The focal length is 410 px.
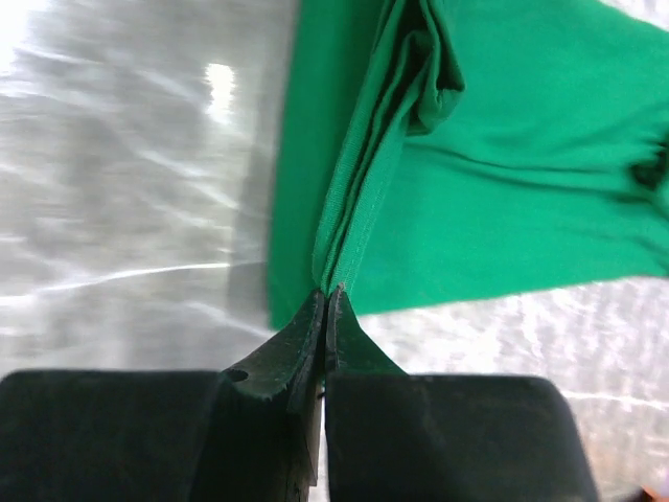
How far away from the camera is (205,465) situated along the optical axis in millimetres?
33

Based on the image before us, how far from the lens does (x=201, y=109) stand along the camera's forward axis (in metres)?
0.172

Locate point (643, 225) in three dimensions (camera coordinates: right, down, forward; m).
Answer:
(0.245, -0.019, 0.331)

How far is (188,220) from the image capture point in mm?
179

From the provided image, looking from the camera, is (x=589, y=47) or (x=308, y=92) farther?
(x=589, y=47)

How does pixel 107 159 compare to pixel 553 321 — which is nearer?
pixel 107 159

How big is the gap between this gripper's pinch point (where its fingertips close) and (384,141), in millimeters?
62

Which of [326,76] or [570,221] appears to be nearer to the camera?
[326,76]

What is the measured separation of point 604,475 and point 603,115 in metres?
0.389

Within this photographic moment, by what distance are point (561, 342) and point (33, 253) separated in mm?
363

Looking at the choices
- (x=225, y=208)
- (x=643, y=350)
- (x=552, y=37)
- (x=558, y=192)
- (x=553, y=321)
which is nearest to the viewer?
(x=225, y=208)

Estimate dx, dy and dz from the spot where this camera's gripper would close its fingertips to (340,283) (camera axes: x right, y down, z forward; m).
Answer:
(0.004, -0.006, 0.003)

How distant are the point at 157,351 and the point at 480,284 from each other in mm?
199

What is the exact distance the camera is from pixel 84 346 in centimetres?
17.0

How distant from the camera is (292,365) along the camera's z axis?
0.269 ft

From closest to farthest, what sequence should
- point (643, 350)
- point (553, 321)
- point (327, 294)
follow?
1. point (327, 294)
2. point (553, 321)
3. point (643, 350)

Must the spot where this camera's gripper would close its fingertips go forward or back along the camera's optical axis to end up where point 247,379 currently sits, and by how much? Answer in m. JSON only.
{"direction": "back", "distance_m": 0.076}

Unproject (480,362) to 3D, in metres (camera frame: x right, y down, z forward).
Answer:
(0.099, 0.082, 0.296)

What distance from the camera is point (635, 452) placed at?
18.33 inches

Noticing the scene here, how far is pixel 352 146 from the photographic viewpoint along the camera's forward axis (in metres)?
0.152

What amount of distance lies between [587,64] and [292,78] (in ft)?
0.677

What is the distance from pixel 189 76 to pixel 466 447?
0.578 ft

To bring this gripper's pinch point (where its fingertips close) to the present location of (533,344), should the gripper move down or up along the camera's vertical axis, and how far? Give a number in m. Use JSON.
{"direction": "down", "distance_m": 0.057}

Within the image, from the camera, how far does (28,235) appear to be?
0.153 metres

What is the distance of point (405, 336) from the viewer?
10.04 inches

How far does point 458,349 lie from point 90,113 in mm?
248

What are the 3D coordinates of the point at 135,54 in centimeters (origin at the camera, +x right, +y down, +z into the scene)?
(-8.0, -7.4, 15.6)
